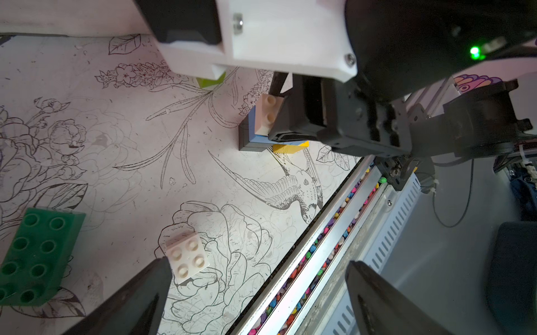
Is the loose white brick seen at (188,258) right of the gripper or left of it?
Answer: Left
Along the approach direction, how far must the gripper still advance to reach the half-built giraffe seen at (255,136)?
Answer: 11.3 centimeters
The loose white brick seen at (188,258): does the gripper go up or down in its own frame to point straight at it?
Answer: Down
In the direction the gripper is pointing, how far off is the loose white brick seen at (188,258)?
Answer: 6.0 centimeters
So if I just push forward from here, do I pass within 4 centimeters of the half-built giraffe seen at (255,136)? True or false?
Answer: True
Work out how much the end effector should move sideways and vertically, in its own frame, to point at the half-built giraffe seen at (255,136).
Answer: Left 0.5 centimeters and up 2.9 centimeters
